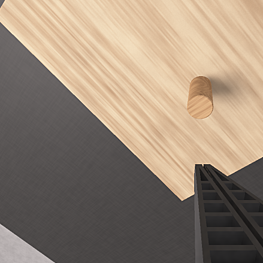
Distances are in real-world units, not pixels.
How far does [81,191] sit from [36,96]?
16.9cm

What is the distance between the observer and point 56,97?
0.368m

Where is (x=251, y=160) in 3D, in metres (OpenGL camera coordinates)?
(0.154, -0.037, -0.345)

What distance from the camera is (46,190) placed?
46.0cm

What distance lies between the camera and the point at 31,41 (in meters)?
0.337

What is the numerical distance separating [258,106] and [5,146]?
37.5cm

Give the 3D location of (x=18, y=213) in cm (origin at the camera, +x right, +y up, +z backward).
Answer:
(-21.3, -15.3, -50.6)

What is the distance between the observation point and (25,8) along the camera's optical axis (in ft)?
1.046

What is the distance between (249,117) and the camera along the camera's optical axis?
32.0cm

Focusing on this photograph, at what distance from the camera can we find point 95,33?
31.4 centimetres

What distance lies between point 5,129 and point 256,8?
14.65 inches

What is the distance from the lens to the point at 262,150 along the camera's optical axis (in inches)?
13.21

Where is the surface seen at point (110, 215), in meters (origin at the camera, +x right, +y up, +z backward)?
(-0.034, -0.141, -0.453)

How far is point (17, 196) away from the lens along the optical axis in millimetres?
484

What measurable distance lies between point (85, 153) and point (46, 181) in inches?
3.92

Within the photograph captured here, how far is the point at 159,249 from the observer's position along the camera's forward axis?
0.466m
